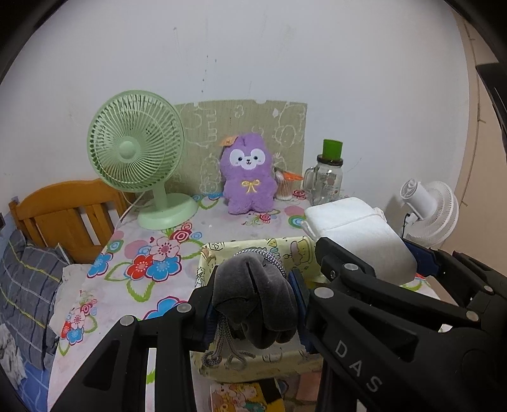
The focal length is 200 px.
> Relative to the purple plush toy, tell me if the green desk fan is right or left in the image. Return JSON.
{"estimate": "left"}
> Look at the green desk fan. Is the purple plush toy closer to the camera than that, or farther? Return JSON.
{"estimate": "farther"}
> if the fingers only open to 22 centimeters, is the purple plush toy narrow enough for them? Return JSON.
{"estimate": true}
